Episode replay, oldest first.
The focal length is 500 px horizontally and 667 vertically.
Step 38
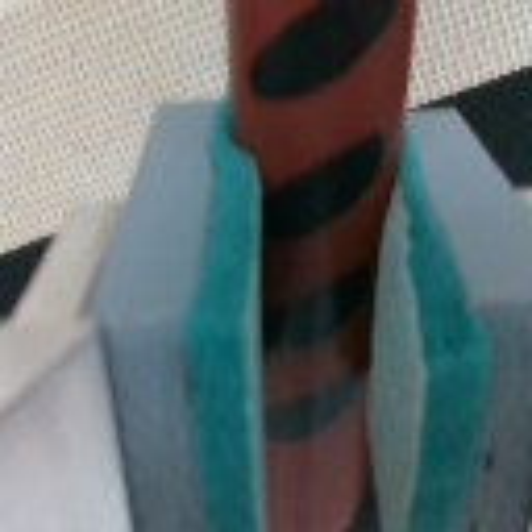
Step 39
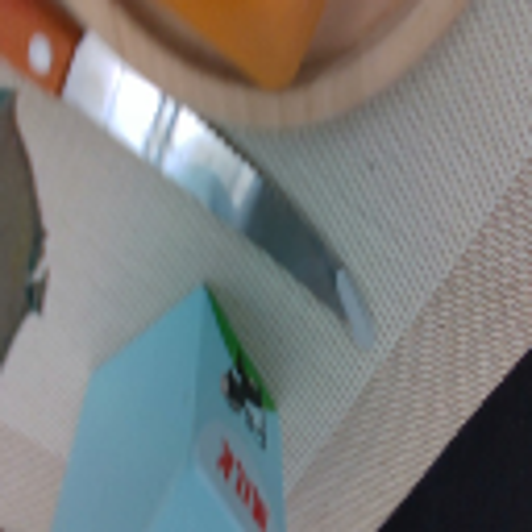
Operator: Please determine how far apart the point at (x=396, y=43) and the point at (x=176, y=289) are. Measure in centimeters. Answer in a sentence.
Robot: I get 8.8 centimetres.
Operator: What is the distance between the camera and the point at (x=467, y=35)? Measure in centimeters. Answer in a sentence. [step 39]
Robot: I'd say 13.8 centimetres.
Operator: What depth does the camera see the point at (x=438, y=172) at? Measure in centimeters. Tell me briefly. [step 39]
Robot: 15.3 centimetres.
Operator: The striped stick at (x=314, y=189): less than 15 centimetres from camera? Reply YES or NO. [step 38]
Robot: YES
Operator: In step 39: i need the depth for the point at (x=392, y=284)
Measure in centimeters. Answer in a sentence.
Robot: The camera is 16.7 centimetres from the point at (x=392, y=284).
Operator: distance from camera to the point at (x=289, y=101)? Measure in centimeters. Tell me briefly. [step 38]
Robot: Close to 6.6 centimetres.
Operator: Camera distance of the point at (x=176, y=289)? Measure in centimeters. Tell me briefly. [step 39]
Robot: Roughly 16.8 centimetres from the viewpoint.
